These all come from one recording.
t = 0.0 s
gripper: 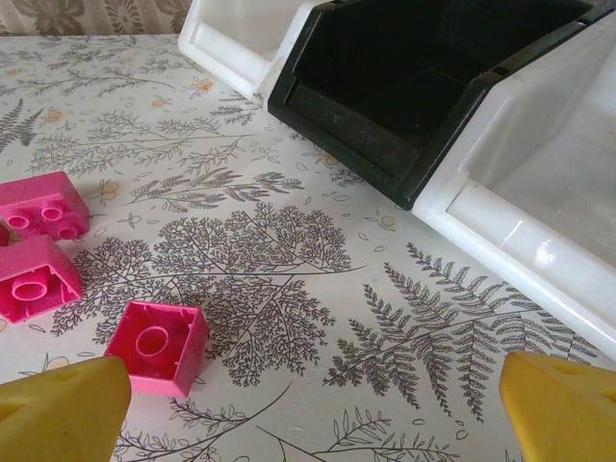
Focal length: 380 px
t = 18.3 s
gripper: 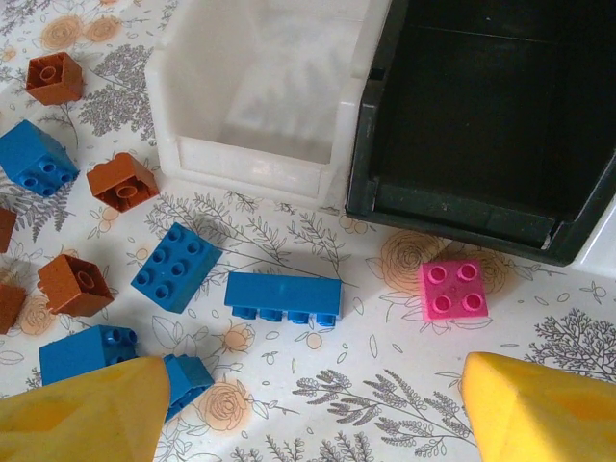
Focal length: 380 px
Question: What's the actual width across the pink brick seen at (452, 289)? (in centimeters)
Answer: 3.4 cm

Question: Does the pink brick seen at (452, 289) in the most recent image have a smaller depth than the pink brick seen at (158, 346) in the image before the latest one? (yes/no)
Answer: No

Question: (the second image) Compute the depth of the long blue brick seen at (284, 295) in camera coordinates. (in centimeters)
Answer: 20.4 cm

